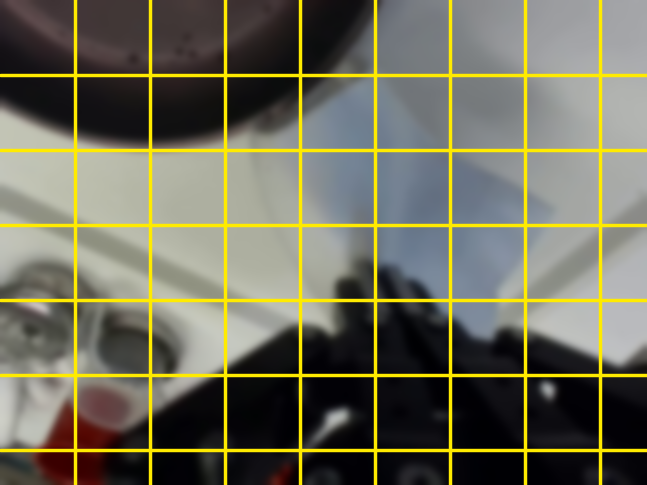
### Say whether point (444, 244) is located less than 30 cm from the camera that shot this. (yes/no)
Yes.

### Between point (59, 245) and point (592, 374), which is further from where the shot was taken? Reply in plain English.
I'd go with point (59, 245).

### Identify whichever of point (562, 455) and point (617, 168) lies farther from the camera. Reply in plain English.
That's point (617, 168).

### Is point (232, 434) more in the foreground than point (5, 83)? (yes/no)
Yes.

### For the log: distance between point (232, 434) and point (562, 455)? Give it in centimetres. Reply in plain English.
About 5.4 cm.

